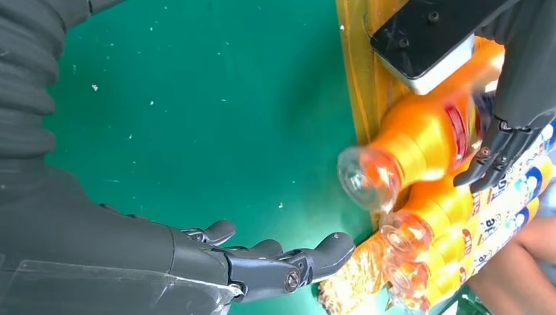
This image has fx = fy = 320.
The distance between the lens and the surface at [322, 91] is 26 cm.
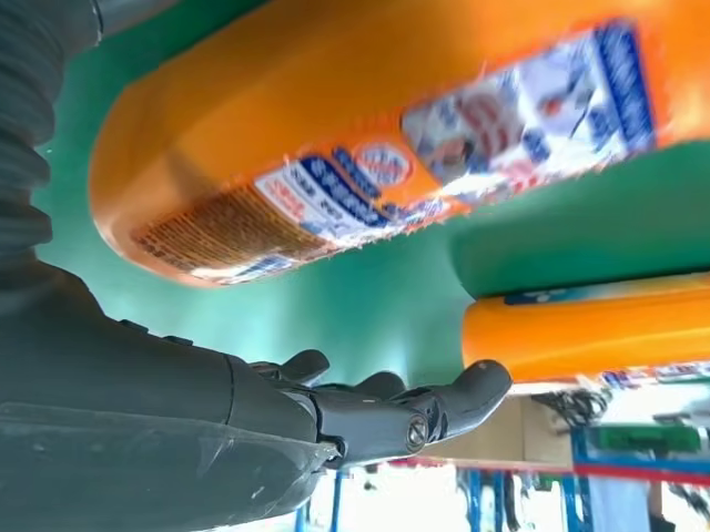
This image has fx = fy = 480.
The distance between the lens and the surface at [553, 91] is 11 cm.
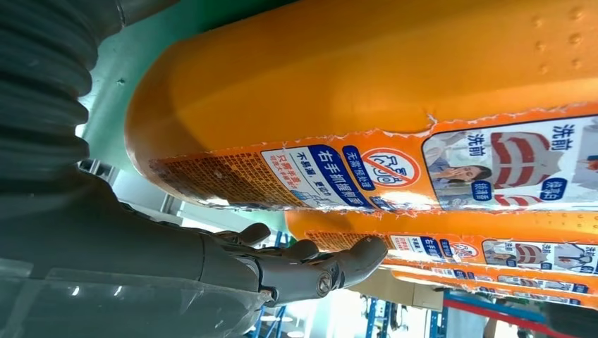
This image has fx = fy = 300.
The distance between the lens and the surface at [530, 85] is 6 cm.
